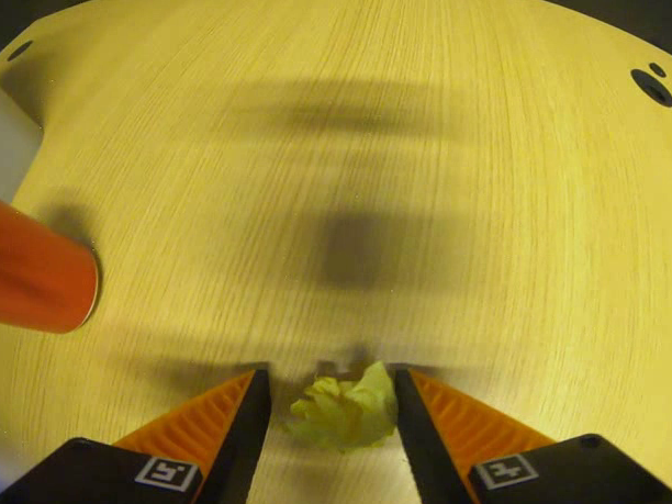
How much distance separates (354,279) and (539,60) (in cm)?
23.0

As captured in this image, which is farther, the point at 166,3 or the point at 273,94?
the point at 166,3

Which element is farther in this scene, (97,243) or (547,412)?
(97,243)

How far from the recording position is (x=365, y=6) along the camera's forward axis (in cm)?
21.5

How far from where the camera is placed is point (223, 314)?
14.7 centimetres

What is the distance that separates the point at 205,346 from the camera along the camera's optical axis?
0.143 metres

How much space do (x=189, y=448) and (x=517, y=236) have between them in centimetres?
16.5

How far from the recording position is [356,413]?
4.75 inches

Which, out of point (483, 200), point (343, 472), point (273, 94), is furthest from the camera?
point (273, 94)

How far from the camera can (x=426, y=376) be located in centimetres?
13.6

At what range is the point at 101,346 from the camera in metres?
0.144

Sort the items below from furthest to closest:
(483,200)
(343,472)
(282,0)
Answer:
(282,0), (483,200), (343,472)

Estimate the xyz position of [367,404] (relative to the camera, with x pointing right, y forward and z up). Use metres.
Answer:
(0.013, 0.122, -0.066)

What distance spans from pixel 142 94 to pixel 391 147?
0.594 ft

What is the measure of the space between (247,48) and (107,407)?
0.895ft

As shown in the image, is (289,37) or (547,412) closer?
(547,412)

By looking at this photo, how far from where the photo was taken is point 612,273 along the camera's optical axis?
0.141 metres

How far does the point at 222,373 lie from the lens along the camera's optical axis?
139 millimetres

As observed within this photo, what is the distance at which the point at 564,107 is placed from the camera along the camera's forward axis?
17.4 cm

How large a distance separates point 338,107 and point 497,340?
0.519ft

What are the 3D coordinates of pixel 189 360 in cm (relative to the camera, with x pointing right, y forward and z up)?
(-6.6, 14.1, -5.7)

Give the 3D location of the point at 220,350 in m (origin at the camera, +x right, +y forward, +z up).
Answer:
(-0.051, 0.142, -0.050)

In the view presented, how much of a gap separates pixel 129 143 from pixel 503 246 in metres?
0.224
